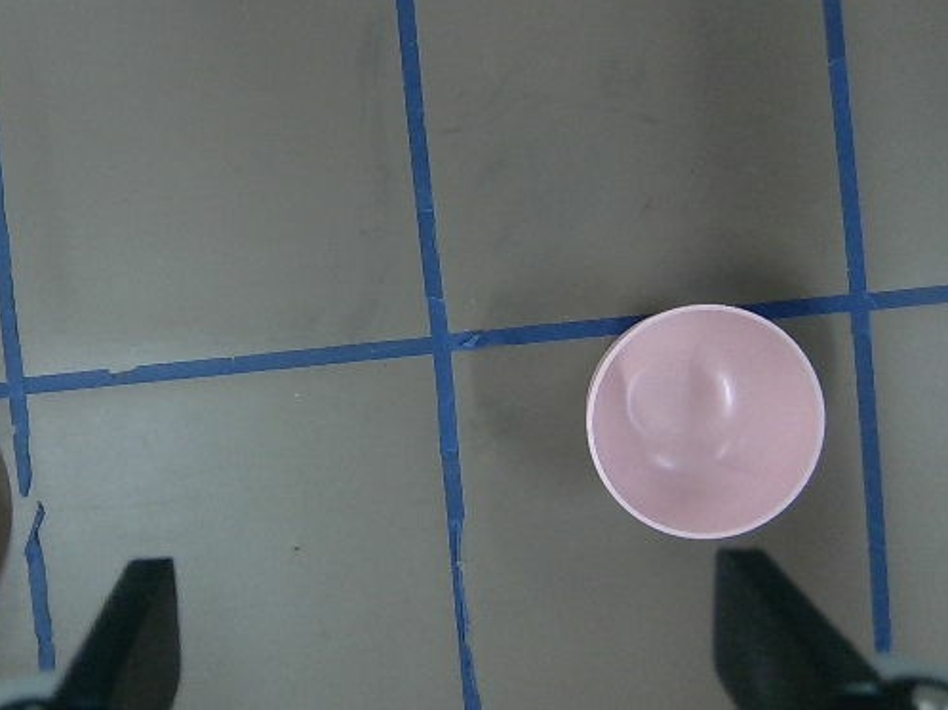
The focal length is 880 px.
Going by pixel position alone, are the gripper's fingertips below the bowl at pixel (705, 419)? yes
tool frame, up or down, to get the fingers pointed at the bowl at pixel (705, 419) down
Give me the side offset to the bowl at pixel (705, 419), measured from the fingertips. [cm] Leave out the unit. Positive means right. 17.0
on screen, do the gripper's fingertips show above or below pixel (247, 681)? above
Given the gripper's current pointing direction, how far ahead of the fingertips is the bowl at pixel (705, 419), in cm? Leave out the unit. 33.1
